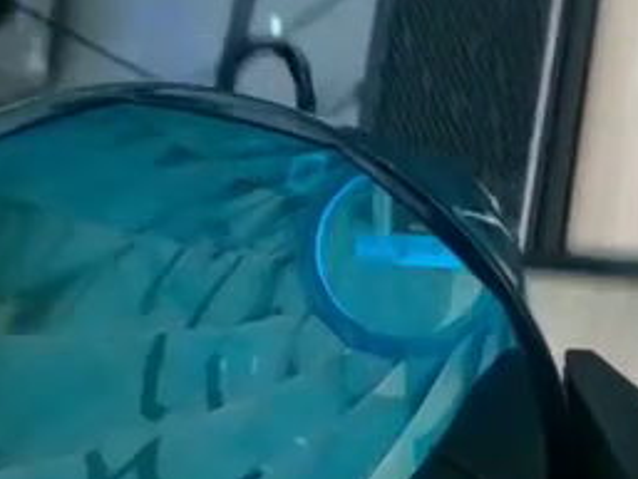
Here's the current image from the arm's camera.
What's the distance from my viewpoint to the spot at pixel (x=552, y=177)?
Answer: Its depth is about 46.5 cm.
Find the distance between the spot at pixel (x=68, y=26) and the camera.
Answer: Estimated at 229.5 cm.
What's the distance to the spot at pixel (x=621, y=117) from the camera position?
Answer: The depth is 46.2 cm.
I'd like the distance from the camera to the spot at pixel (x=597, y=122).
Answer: I'd estimate 47.1 cm.
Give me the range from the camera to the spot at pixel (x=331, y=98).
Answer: Its depth is about 172.6 cm.
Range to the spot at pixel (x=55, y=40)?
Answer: Roughly 230.9 cm.
